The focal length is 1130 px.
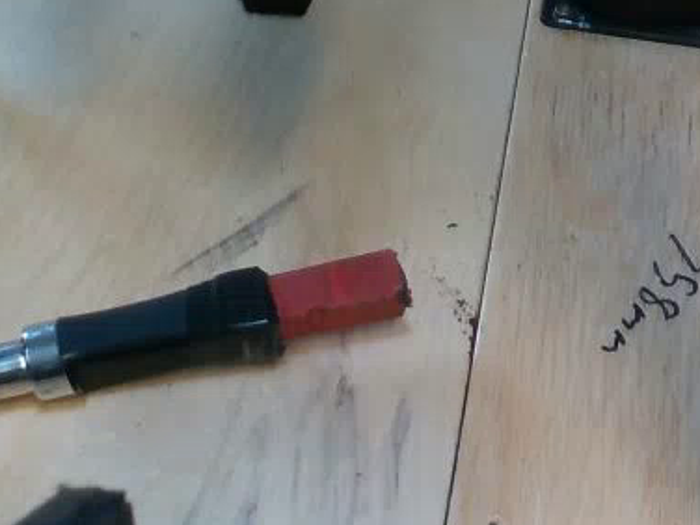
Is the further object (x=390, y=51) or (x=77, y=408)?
(x=390, y=51)

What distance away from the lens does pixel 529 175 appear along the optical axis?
46.3 centimetres

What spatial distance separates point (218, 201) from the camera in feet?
1.498

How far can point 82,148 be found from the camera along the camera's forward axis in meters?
0.474

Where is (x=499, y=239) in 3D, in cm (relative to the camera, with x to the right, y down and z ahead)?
(5.9, -0.9, 44.3)

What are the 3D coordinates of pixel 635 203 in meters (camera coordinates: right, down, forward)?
(0.116, -0.024, 0.454)

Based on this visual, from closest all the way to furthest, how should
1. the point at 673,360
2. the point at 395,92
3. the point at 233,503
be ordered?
the point at 233,503 < the point at 673,360 < the point at 395,92

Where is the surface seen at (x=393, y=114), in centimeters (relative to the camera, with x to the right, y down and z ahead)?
(1.9, -6.3, 48.6)

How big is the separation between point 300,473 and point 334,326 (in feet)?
0.177

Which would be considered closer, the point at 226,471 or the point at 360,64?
the point at 226,471

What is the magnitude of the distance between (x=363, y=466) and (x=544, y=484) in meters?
0.062

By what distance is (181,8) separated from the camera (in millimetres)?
528

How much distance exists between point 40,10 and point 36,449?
0.738ft

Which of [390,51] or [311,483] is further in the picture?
[390,51]

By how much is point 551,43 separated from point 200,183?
17.3 centimetres

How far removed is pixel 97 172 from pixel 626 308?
0.709 ft

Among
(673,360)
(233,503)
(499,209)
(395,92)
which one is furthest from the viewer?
(395,92)

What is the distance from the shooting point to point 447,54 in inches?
20.03

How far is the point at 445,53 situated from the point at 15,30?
188 mm

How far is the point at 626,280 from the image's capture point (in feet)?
1.409

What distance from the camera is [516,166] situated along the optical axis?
0.466 m

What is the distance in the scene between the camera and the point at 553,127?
1.575ft

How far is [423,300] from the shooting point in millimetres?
425
